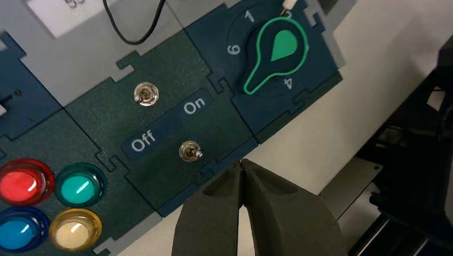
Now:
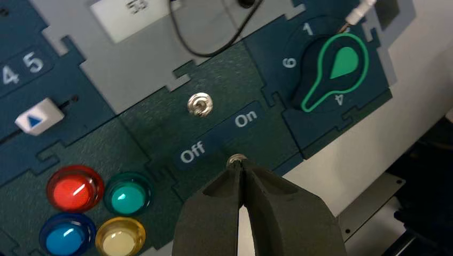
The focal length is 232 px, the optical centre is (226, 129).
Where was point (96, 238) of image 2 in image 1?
[49, 230]
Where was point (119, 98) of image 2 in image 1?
[64, 90]
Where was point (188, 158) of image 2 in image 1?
[139, 146]
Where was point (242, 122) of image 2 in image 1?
[191, 109]
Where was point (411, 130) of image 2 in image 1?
[376, 115]
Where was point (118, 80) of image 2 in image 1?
[61, 73]
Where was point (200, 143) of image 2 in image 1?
[149, 131]
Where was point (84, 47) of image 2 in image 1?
[22, 42]
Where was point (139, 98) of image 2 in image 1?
[84, 90]
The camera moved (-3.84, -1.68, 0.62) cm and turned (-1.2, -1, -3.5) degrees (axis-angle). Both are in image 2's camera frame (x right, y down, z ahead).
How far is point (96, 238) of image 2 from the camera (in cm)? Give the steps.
In image 1: (49, 230)
Lens distortion: small
Corrected for the turn = (49, 230) rotated by (1.2, 1, 3.5) degrees = (51, 212)
Parallax in x = 51 - 96 = -45 px
Pixels from centre = 51 - 226 = -175 px
Depth = (focal length * move right - pixels from centre * move ahead) / parallax = (232 * (-3.84) - (-175) * 0.62) / (-45) = (-890.88 - (-108.5)) / (-45) = -782.38 / (-45) = 17.4 cm
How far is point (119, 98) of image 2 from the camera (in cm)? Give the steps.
In image 1: (64, 90)
Lens distortion: small
Corrected for the turn = (64, 90) rotated by (1.2, 1, 3.5) degrees = (72, 76)
Parallax in x = 72 - 119 = -47 px
Pixels from centre = 72 - 226 = -154 px
Depth = (focal length * move right - pixels from centre * move ahead) / parallax = (232 * (-3.84) - (-154) * 0.62) / (-47) = (-890.88 - (-95.48)) / (-47) = -795.4 / (-47) = 16.9 cm
